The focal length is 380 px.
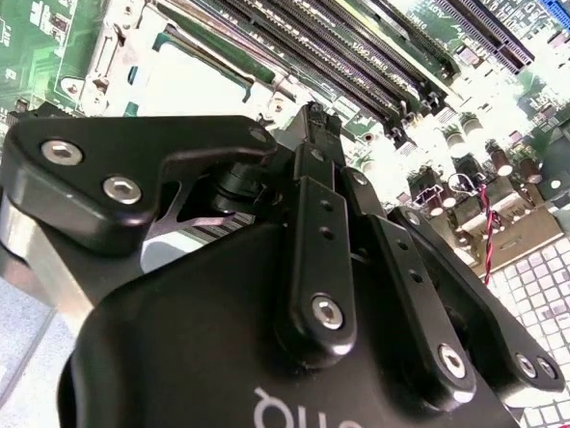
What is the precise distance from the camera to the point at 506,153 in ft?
0.598

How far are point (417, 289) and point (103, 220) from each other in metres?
0.070

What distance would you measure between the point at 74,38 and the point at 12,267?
11.7 centimetres

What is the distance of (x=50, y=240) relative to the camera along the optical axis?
7.2 cm

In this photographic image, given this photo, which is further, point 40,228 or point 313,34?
point 313,34

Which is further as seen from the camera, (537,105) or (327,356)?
(537,105)

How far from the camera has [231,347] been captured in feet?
0.208

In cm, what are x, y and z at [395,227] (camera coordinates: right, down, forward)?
(3.2, 0.4, 11.1)

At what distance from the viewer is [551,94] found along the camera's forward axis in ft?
0.528

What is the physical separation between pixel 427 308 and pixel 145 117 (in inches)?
3.26

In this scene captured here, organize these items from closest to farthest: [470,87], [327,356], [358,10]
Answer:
[327,356] → [358,10] → [470,87]

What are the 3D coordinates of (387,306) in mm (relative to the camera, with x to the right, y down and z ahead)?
(24, 22, 89)

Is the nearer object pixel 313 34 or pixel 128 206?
pixel 128 206

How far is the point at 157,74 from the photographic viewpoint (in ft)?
0.522

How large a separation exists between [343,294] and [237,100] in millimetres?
114

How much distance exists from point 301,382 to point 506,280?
0.157m

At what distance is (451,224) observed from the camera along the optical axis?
0.666ft

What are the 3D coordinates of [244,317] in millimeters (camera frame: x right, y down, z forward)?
(-7, 19, 70)

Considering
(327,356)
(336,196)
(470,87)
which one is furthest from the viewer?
(470,87)

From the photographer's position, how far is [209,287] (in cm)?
7.1

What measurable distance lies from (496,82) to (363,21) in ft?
0.209

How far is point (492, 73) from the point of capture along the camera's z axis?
0.156 meters

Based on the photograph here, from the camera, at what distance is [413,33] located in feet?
0.478
